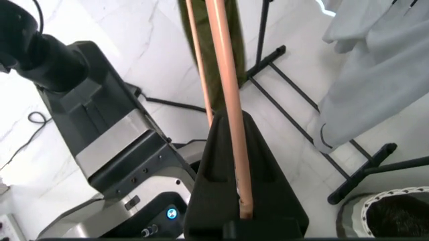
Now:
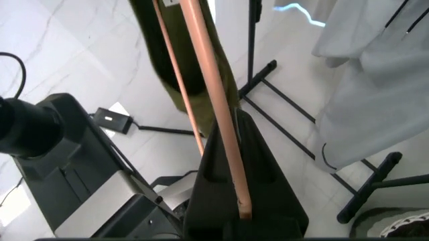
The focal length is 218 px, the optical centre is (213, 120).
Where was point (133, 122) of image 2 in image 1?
[141, 93]
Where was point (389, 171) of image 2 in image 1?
[383, 159]
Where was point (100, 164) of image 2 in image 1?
[118, 103]
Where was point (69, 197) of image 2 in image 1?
[89, 129]
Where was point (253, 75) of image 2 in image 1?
[262, 58]
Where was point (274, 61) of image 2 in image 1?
[283, 47]
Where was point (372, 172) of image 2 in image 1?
[366, 160]
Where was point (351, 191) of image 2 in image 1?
[344, 175]
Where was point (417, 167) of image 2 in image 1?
[411, 159]
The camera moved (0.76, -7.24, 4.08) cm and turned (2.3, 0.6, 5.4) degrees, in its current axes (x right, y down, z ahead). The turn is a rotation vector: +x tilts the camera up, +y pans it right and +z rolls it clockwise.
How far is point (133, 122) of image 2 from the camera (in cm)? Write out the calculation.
Same point in image 1: (141, 93)
Lens distortion: small
Without the rotation = (141, 93) rotated by (-2.3, -0.6, -5.4) degrees = (137, 109)
Disparity in y = 109 - 122 = -13 px
Pixels from centre = 109 - 120 = -11 px
Depth = (focal length * move down - pixels from centre * move ahead) / disparity = (218 * (-7.24) - (-11) * 4.08) / (-13) = (-1578.32 - (-44.88)) / (-13) = -1533.44 / (-13) = 118.0 cm
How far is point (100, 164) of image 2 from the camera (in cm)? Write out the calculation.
Same point in image 1: (118, 103)
Lens distortion: small
Without the rotation = (118, 103) rotated by (-2.3, -0.6, -5.4) degrees = (115, 121)
Disparity in y = 121 - 164 = -43 px
Pixels from centre = 121 - 120 = 1 px
Depth = (focal length * move down - pixels from centre * move ahead) / disparity = (218 * (-7.24) - 1 * 4.08) / (-43) = (-1578.32 - 4.08) / (-43) = -1582.4 / (-43) = 36.8 cm
